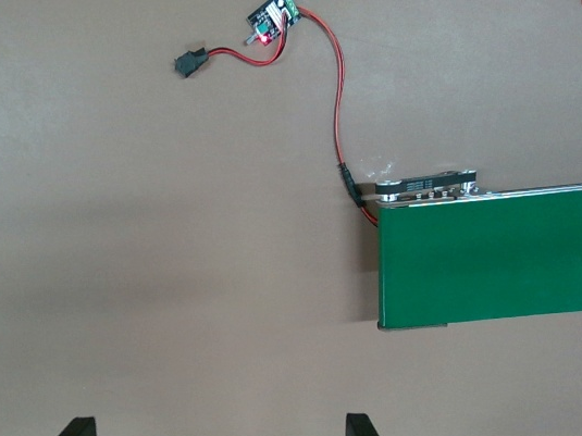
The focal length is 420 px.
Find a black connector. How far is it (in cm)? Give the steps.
Location: (187, 64)
Endpoints: (177, 70), (206, 51)
Size in the image = sqrt((206 - 177)^2 + (70 - 51)^2) = 35 px
True size ≈ 3.9 cm
Depth = focal length * true size / size in the image = 420 * 3.9 / 35 = 46.8 cm
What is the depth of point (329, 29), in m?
0.466
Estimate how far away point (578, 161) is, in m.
0.514
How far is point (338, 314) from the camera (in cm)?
58.2
